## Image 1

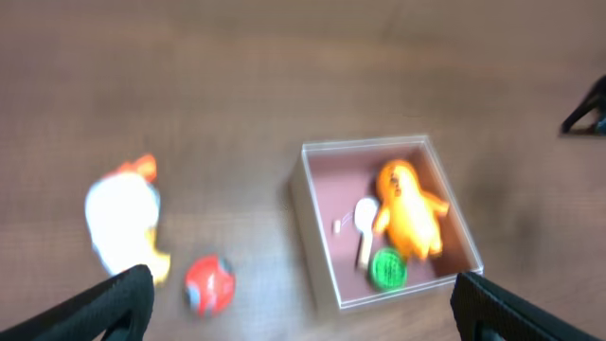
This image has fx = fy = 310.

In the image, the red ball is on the left.
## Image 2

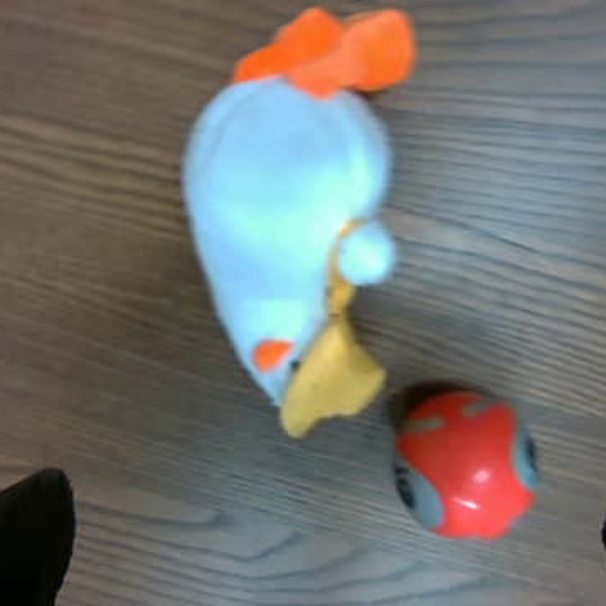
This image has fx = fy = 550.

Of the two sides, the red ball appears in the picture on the right.
